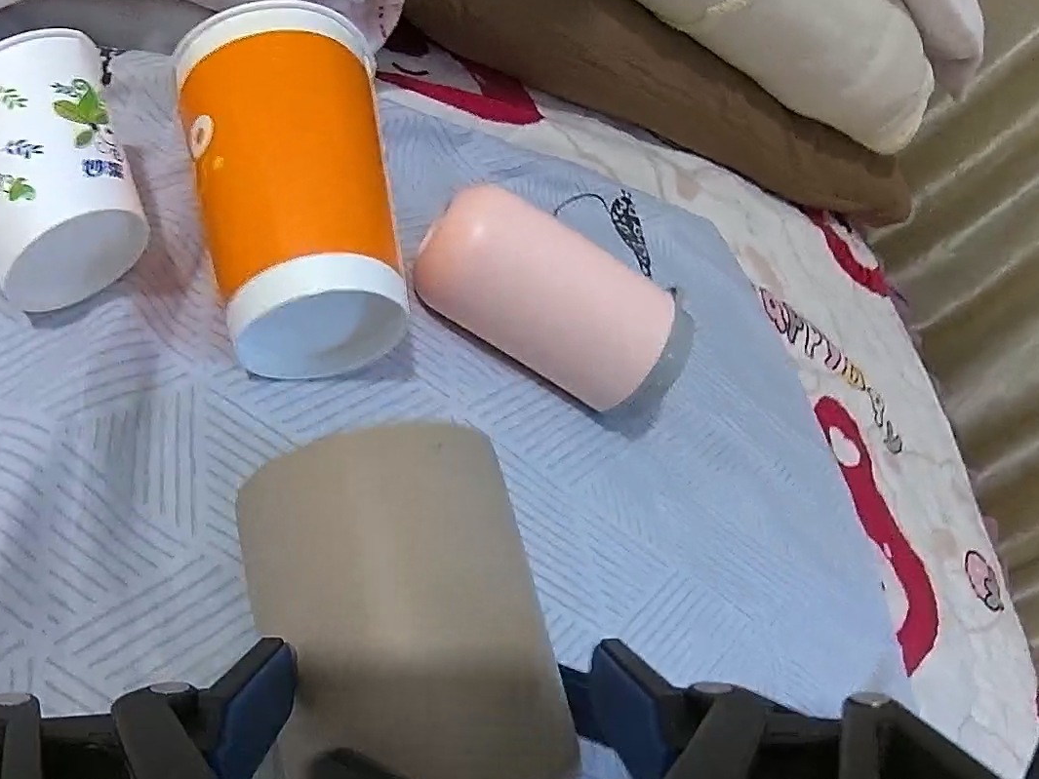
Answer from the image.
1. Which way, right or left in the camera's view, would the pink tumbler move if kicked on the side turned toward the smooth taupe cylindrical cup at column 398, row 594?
right
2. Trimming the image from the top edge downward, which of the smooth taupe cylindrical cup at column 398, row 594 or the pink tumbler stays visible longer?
the smooth taupe cylindrical cup
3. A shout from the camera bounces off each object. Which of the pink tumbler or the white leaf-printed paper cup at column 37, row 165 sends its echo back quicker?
the white leaf-printed paper cup
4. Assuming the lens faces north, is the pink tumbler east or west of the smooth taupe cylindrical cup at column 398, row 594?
east
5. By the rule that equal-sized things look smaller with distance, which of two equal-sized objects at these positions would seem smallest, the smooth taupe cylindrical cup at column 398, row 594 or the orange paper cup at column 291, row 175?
the orange paper cup
